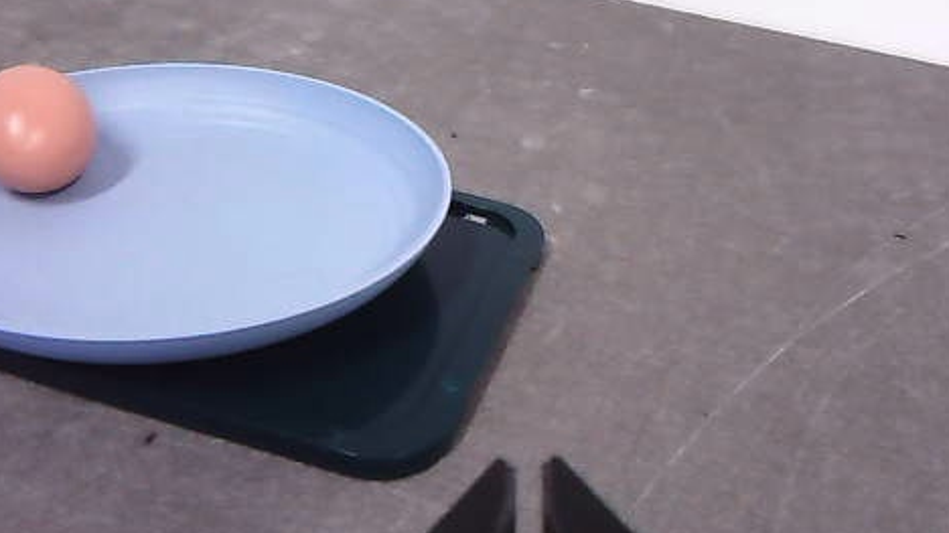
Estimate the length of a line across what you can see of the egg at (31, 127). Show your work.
Actual size ≈ 5.0 cm
Edges: (31, 65), (31, 191)
Size in the image = 191 − 65 = 126 px
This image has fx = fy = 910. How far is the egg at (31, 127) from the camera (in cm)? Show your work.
Distance = focal length × actual size ÷ size in the image = 910 × 5.0 ÷ 126 = 36.1 cm
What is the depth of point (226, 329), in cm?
26.6
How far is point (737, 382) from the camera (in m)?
0.338
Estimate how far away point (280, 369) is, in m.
0.297
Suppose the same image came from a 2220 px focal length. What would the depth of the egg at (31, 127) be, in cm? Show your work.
Distance = focal length × actual size ÷ size in the image = 2220 × 5.0 ÷ 126 = 88.1 cm
